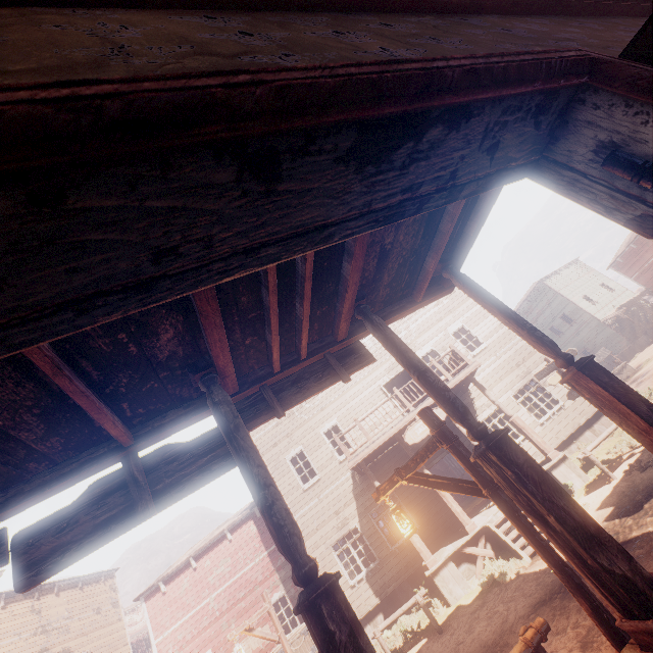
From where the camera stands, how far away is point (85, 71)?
81 centimetres

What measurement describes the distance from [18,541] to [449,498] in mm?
11123

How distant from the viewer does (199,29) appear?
4.09ft

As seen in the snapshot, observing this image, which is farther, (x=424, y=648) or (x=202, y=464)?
(x=424, y=648)

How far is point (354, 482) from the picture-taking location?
14180 millimetres

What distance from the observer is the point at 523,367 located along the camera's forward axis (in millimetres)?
14969

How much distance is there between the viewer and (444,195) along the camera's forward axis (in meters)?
0.93

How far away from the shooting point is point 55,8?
4.18 feet

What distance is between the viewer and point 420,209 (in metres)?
0.91

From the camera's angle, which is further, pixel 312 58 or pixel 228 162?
pixel 312 58

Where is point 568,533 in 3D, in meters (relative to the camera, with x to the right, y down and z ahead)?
(1.92, 1.64, 2.58)

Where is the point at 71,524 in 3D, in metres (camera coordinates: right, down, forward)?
(-2.32, 1.81, 2.97)

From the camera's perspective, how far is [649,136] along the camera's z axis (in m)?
0.87

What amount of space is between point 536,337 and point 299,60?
13.5 ft

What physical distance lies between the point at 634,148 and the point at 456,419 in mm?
2800

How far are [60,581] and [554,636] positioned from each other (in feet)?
84.4

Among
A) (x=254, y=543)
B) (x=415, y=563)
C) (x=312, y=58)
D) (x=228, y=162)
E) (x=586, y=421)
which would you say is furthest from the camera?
(x=254, y=543)

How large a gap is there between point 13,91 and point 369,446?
12293 mm

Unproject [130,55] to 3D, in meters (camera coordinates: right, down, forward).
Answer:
(-0.56, -0.77, 0.93)

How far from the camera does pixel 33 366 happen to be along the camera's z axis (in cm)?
235

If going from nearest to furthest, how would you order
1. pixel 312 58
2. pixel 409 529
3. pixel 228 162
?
pixel 228 162
pixel 312 58
pixel 409 529

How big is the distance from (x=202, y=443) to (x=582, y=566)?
3.56 m

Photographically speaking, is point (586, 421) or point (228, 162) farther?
point (586, 421)
